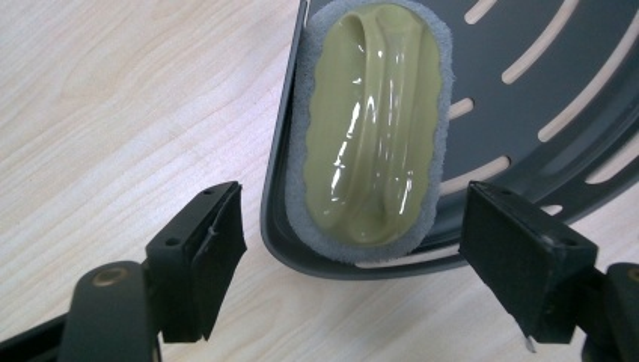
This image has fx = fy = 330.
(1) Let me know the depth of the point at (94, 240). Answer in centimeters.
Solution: 19.0
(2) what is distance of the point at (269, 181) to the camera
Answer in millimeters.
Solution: 151
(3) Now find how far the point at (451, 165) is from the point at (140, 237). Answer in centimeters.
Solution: 18.7
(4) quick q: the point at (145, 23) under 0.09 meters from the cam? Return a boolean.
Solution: false
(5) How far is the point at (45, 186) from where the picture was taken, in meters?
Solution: 0.188
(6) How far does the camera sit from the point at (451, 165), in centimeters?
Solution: 19.2
